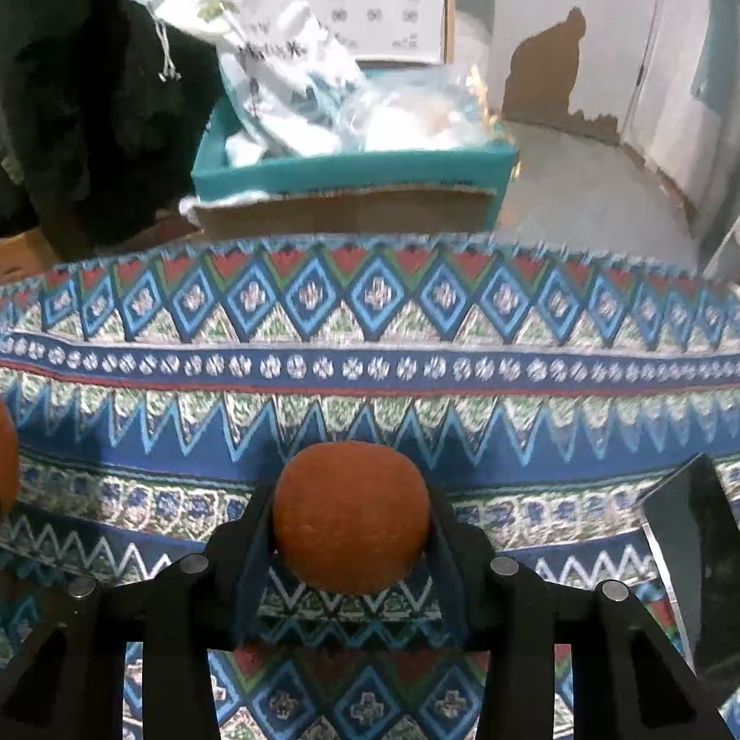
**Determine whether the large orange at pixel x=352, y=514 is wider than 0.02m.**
Yes

